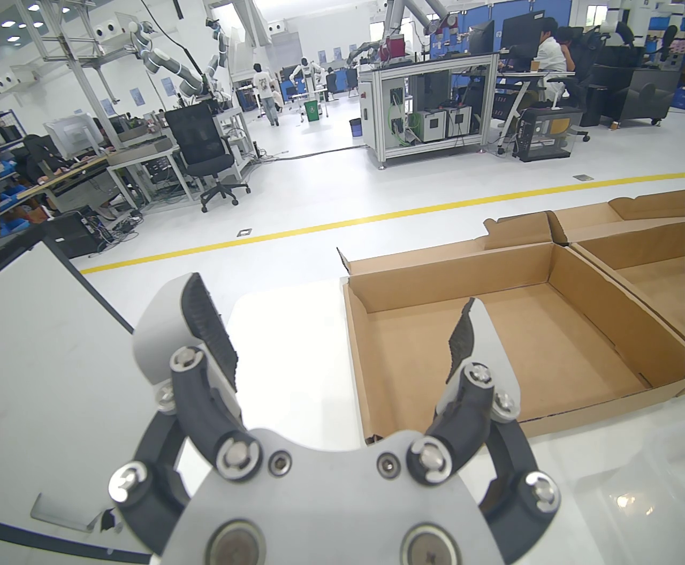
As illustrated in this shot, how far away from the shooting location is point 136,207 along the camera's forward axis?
325.1 centimetres

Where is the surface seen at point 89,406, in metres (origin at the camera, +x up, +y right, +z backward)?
(-0.209, -0.427, -0.415)

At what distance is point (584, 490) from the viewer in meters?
0.198

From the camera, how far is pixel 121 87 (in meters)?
3.656

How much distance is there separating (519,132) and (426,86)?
1176 mm

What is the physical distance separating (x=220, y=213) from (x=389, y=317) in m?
2.794

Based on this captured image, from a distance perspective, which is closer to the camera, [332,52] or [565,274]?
[565,274]

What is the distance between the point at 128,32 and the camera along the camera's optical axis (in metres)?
2.767

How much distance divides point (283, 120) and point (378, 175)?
13.012ft

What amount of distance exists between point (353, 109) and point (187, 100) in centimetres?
319.3

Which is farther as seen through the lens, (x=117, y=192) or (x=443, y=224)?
(x=117, y=192)

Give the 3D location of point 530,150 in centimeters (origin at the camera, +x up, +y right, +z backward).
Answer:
(135.2, 194.5, -241.7)

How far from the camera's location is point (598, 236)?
13.70 inches

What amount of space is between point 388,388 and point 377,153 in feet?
9.924

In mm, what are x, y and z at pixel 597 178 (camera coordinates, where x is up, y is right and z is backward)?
(915, 2245, -2001)

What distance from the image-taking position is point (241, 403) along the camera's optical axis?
1.094 ft

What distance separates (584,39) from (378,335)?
434.7 cm

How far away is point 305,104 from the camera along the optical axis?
5287 millimetres

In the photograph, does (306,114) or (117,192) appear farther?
(306,114)

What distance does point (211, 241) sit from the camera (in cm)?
228.8

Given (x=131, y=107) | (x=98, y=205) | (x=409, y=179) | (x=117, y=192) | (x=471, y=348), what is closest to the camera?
(x=471, y=348)

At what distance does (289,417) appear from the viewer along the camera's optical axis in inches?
12.29

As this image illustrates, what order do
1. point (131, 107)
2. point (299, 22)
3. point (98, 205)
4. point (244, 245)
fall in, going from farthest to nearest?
point (299, 22) → point (131, 107) → point (98, 205) → point (244, 245)
